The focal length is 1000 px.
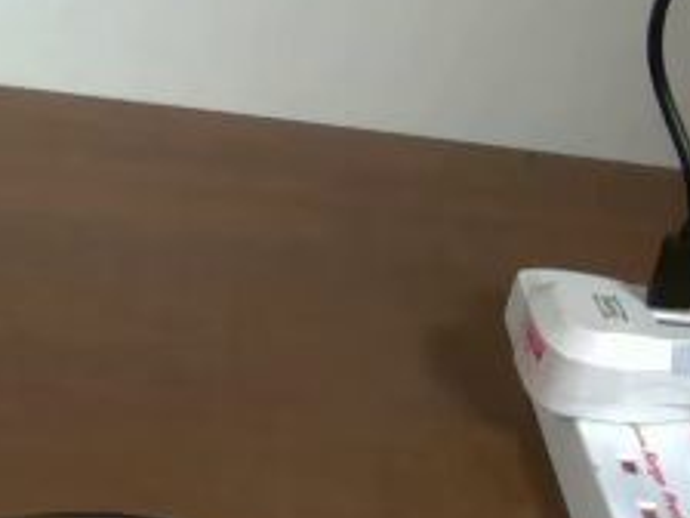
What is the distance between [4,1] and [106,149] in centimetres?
12.0

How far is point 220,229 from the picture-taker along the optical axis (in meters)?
0.495

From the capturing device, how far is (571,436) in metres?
0.375

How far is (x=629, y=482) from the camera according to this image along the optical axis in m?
0.356

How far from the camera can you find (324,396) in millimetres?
401

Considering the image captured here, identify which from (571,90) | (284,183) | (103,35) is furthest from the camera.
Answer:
(571,90)

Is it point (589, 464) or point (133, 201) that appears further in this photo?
point (133, 201)

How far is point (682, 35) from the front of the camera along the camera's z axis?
0.628m

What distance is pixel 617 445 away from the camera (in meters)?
0.369

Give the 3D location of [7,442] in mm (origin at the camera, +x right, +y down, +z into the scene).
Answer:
(-118, 65, 338)

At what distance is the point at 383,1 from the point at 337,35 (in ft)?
0.107

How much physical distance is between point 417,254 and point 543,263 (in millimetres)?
64

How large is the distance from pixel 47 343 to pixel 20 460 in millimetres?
69

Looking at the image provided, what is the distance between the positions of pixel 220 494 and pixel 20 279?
14.8cm

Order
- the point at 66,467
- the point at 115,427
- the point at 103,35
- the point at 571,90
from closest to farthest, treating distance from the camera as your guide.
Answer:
the point at 66,467 < the point at 115,427 < the point at 103,35 < the point at 571,90

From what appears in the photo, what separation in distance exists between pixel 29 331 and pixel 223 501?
11.4cm

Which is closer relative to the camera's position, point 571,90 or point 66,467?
point 66,467

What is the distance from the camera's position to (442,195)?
57.7 cm

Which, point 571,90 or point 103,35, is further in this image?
point 571,90

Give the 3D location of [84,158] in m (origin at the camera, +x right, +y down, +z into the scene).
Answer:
(-0.143, -0.055, 0.534)

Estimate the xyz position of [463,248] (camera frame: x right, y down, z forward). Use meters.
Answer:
(0.056, -0.006, 0.528)

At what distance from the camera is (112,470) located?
0.339 m

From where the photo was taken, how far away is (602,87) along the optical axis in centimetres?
64.1
